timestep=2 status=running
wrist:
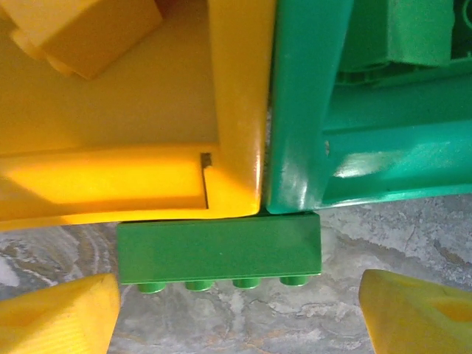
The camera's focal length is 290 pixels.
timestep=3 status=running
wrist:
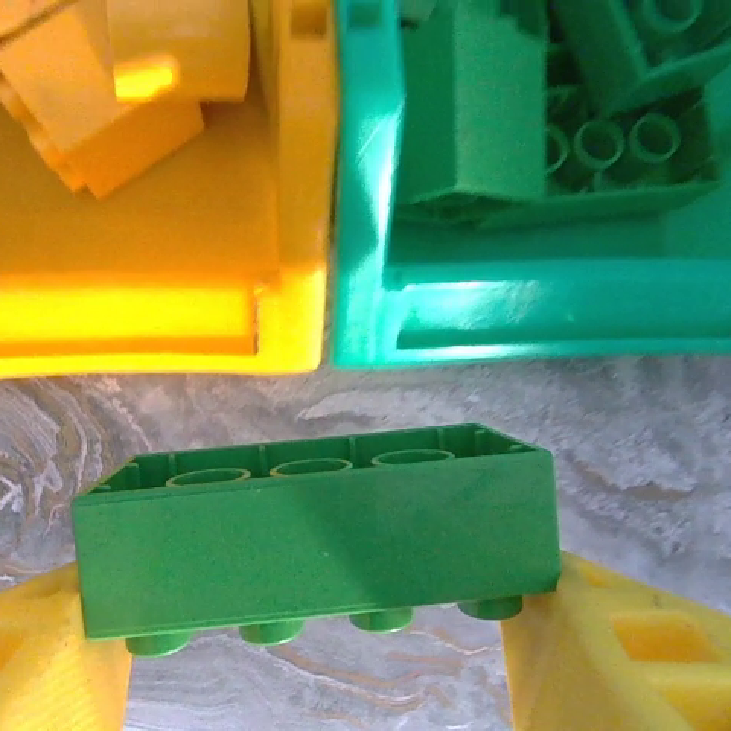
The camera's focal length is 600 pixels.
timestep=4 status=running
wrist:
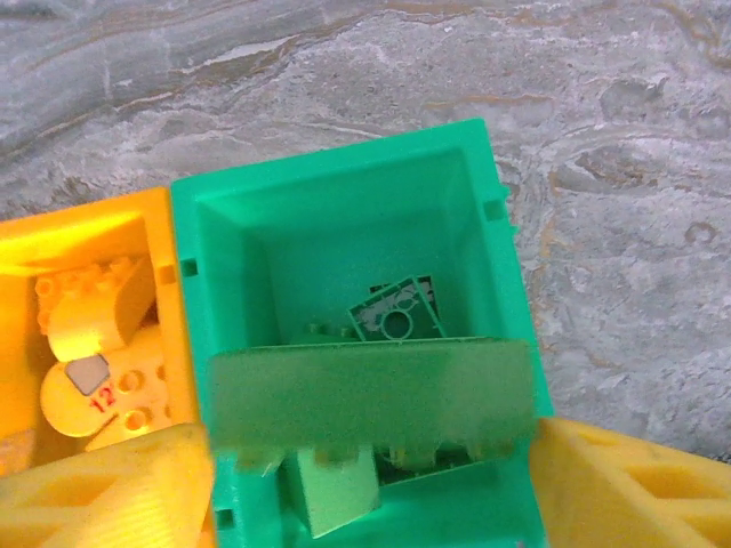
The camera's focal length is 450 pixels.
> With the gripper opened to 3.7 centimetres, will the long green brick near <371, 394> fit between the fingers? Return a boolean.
True
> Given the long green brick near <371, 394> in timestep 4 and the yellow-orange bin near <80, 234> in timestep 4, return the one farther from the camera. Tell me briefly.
Farther: the yellow-orange bin
